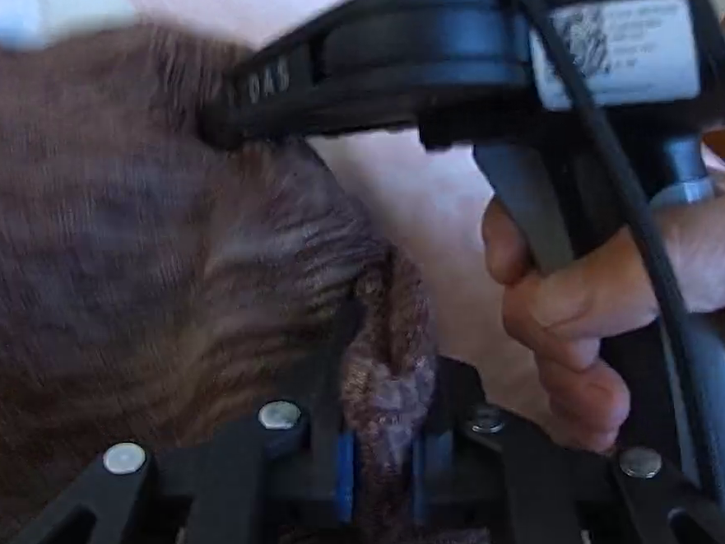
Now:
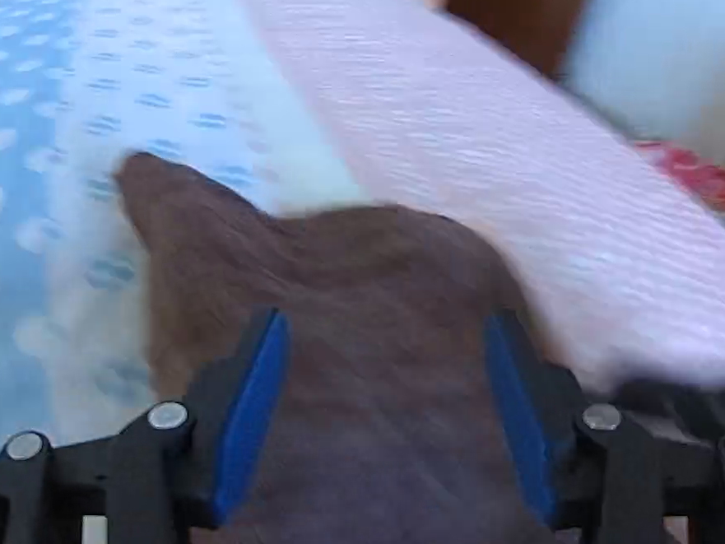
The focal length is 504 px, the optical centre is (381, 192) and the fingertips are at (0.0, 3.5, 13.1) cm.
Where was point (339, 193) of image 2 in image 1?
[104, 24]
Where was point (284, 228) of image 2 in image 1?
[20, 56]
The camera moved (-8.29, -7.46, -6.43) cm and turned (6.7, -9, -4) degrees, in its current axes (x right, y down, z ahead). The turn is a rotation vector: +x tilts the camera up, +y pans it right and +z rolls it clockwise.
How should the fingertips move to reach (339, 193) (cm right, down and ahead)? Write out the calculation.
In image 1: (104, 24)
Lens distortion: too large to triangulate
Depth ≈ 36.3 cm
Right of the camera = (x - centre x) × depth / focal length = (339 - 381) × 36.3 / 504 = -3.0 cm
Down from the camera = (y - centre y) × depth / focal length = (193 - 192) × 36.3 / 504 = 0.1 cm
Offset = (right, down, depth) - fingertips = (-3.0, 0.1, 36.3) - (0.0, 3.5, 13.1) = (-3.0, -3.4, 23.2) cm
Would the fingertips close on that exact spot? no
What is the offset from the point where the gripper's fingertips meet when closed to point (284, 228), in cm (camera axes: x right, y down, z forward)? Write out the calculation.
In image 1: (20, 56)
Lens distortion: too large to triangulate
Depth ≈ 27.1 cm
Right of the camera = (x - centre x) × depth / focal length = (284 - 381) × 27.1 / 504 = -5.2 cm
Down from the camera = (y - centre y) × depth / focal length = (228 - 192) × 27.1 / 504 = 1.9 cm
Offset = (right, down, depth) - fingertips = (-5.2, 1.9, 27.1) - (0.0, 3.5, 13.1) = (-5.2, -1.6, 14.0) cm
Would the fingertips close on that exact spot? no
